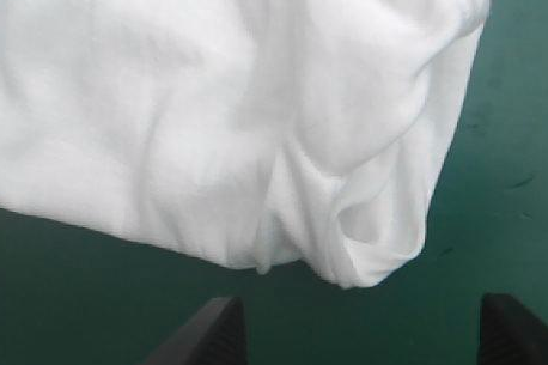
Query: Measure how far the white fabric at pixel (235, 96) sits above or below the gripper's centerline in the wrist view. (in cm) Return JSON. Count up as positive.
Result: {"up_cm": 3.4}
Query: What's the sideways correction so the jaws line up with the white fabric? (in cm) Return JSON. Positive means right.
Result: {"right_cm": -3.7}
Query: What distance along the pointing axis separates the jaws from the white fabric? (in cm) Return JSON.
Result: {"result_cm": 7.9}
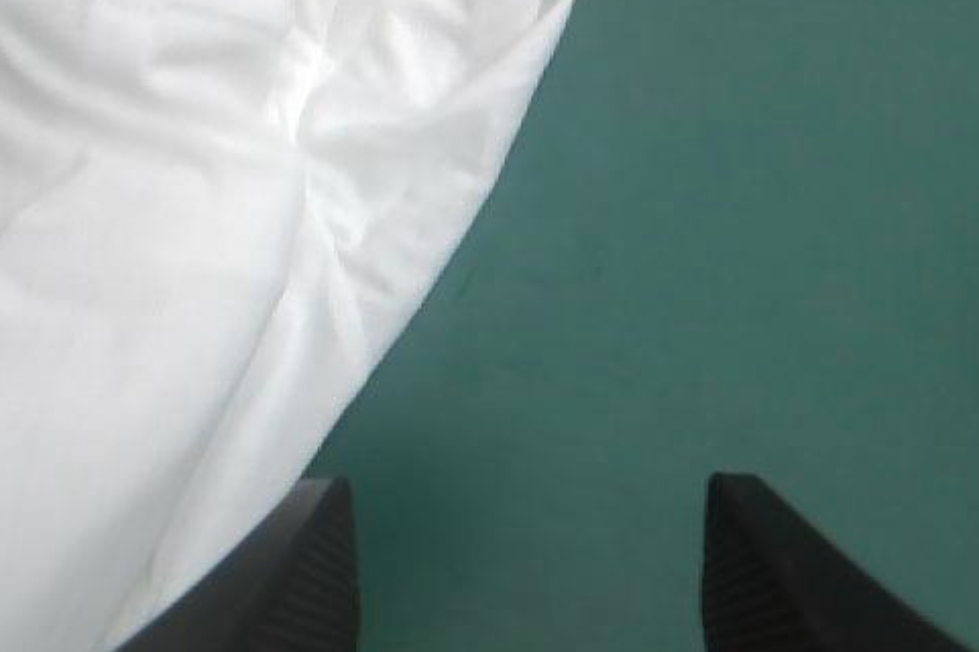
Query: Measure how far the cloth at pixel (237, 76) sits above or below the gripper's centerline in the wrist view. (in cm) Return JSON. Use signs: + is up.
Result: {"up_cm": 3.0}
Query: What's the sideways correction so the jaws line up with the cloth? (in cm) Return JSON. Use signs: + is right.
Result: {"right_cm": -7.4}
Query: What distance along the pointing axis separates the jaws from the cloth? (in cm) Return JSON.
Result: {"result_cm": 16.8}
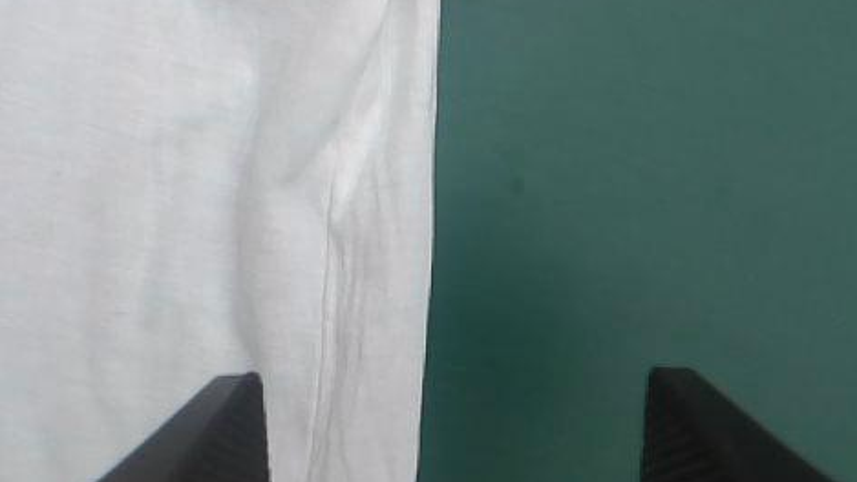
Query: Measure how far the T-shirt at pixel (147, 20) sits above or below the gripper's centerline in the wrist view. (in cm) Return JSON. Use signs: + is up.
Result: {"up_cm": 3.1}
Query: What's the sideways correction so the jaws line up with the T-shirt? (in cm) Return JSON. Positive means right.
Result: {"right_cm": -8.1}
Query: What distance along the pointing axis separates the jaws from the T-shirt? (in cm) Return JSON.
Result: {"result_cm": 14.6}
